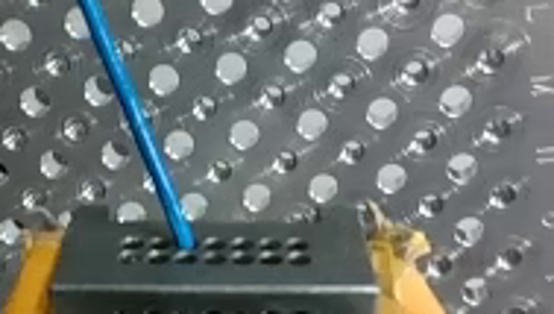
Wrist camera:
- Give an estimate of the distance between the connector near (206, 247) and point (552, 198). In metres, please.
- 0.163 m
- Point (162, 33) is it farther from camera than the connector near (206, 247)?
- yes
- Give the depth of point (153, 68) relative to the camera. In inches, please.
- 10.1 in
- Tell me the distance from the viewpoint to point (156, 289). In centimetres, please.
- 11.5 cm
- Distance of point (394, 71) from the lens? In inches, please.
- 9.9 in
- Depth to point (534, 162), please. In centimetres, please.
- 25.8 cm
